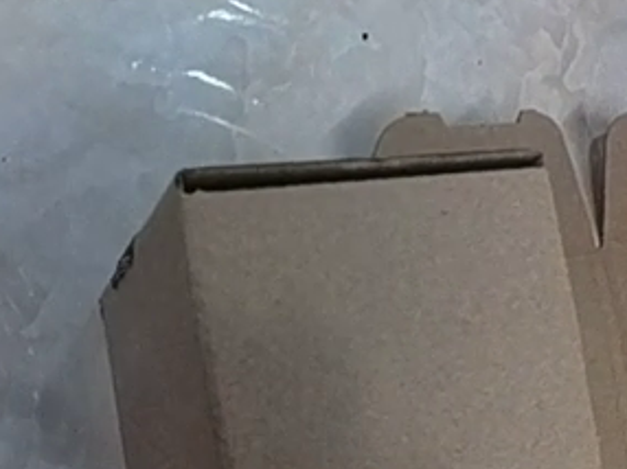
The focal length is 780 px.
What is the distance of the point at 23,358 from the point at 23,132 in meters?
0.059

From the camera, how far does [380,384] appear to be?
0.333 feet

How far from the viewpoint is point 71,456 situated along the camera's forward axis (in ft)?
0.586

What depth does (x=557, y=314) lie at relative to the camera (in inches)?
4.46

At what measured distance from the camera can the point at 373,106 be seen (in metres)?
0.232

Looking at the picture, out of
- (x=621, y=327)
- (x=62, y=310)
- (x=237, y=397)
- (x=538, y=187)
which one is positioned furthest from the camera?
(x=621, y=327)

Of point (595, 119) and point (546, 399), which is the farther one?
point (595, 119)

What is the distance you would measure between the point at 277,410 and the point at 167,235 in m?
0.029

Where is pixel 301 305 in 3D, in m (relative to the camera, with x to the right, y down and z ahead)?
(-0.002, 0.009, 0.101)

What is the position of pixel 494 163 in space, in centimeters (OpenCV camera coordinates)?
(2.8, -1.1, 11.6)

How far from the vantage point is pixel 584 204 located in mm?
250

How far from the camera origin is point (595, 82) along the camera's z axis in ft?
0.880

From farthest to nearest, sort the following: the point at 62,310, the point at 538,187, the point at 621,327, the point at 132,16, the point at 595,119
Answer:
the point at 595,119 > the point at 621,327 > the point at 132,16 > the point at 62,310 > the point at 538,187

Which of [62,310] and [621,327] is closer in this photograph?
[62,310]

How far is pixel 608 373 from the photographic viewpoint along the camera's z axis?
0.236 meters

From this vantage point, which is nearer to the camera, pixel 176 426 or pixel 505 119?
pixel 176 426

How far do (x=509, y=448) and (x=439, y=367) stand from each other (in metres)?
0.016

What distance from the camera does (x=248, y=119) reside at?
0.711 ft

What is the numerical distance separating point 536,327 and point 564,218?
144 millimetres

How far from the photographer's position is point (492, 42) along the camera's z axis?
255 mm

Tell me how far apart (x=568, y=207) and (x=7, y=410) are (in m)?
0.181

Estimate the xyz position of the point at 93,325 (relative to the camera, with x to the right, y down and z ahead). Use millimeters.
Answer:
(-55, 23, 188)

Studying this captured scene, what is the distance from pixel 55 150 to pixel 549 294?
135 mm
